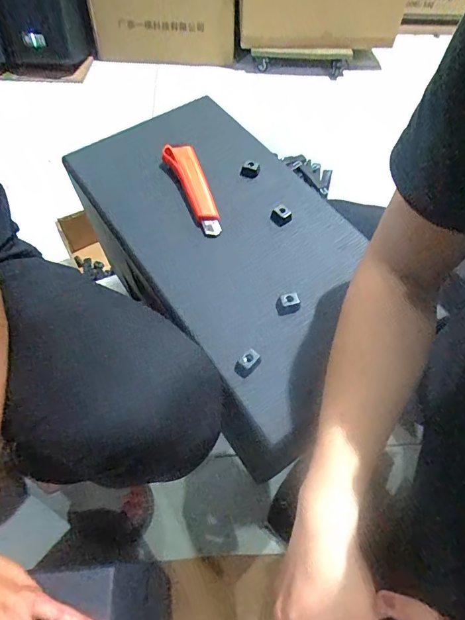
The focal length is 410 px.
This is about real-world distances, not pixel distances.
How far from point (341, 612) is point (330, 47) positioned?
6.186 feet

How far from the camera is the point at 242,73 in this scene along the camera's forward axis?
5.610 feet

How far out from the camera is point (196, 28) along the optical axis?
5.428ft

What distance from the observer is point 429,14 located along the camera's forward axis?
5.831 ft

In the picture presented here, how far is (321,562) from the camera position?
31.0cm

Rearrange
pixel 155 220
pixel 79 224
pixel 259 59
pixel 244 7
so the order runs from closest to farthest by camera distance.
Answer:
pixel 155 220, pixel 79 224, pixel 244 7, pixel 259 59

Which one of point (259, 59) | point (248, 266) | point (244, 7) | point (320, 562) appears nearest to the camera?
point (320, 562)

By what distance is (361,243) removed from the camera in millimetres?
476

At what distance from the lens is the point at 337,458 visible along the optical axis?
1.068 ft

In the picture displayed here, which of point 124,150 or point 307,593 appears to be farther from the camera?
point 124,150

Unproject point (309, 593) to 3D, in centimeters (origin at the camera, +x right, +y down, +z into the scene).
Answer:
(5.8, 21.5, 31.0)

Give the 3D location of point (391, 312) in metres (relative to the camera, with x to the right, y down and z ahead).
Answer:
(0.140, 0.003, 0.361)

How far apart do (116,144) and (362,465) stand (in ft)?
1.736

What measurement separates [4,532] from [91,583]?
359mm

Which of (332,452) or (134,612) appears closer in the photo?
(332,452)

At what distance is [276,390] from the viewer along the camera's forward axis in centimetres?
39.9

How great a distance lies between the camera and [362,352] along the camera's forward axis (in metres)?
0.361

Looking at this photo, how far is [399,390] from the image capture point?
1.164ft

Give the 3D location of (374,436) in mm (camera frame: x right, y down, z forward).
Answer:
(117, 104, 337)

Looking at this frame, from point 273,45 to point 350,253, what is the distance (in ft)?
5.365

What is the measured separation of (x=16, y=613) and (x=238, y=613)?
1.248 ft

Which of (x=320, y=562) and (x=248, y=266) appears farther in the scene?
(x=248, y=266)

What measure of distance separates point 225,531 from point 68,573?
1.087ft
